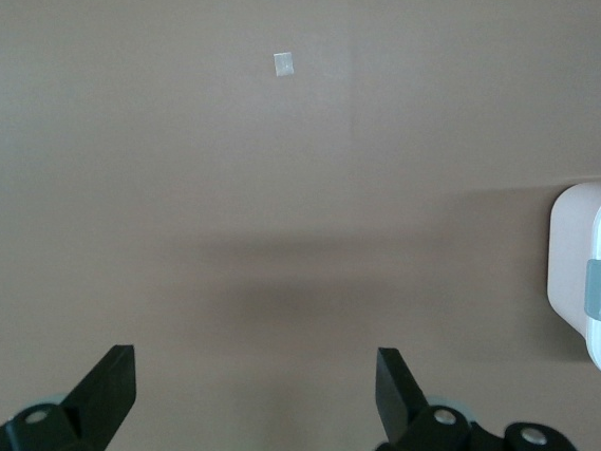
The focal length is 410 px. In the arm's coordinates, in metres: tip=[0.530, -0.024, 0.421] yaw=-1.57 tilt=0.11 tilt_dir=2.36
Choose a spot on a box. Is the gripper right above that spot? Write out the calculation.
Box: pixel (586, 281)
Spot straight below the gripper: (299, 196)
Error right in the image ≈ 0.317 m
Error up in the image ≈ -0.078 m
Image right, in the arm's axes = (cos(yaw), sin(yaw)) = (cos(-1.57), sin(-1.57)) = (0.001, -1.000)
Image up, in the arm's axes = (-sin(yaw), cos(yaw)) = (1.000, 0.001)
Move = error right × image right + error up × image up = 0.317 × (0.001, -1.000) + (-0.078) × (1.000, 0.001) = (-0.078, -0.317) m
New position = tip + move = (0.530, -0.024) + (-0.078, -0.317) = (0.452, -0.341) m
Distance to move = √((-0.078)² + (-0.317)²) = 0.326 m
Lined up (within 0.02 m)? 0.326 ≥ 0.02, so no
